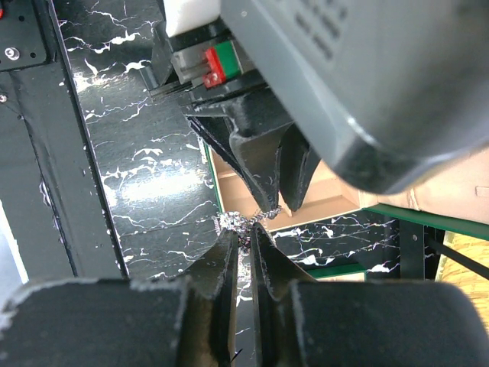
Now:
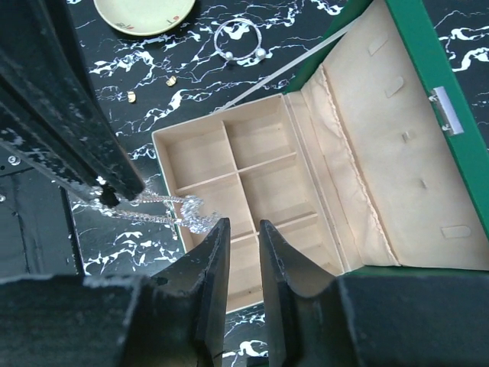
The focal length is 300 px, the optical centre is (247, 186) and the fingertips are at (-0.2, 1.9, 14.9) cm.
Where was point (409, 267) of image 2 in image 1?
[429, 213]
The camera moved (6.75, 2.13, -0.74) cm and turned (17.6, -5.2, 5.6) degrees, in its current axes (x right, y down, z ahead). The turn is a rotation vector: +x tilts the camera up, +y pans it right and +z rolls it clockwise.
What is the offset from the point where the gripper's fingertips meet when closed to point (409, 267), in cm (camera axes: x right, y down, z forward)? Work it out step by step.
In image 1: (429, 213)
Lens distortion: small
With the camera's turn undone = (429, 213) rotated by (-17.6, 5.2, -5.6) degrees = (491, 294)
Shift in x = 491 − 409 = 82 px
Pixels from centre = 491 − 247 = 244 px
Depth = (focal length × move right − pixels from centre × move ahead) ÷ shift = (300 × 6.75 − 244 × (-0.74)) ÷ 82 = (2025 − (-180.56)) ÷ 82 = 2205.56 ÷ 82 = 26.9 cm
Right of the camera ≈ 14.8 cm
Down from the camera ≈ 7.3 cm
From the fingertips = (right, down, depth) − fingertips = (14.8, 7.3, 26.9) − (-0.2, 1.9, 14.9) = (15.0, 5.4, 12.0) cm
Between the fingers? no
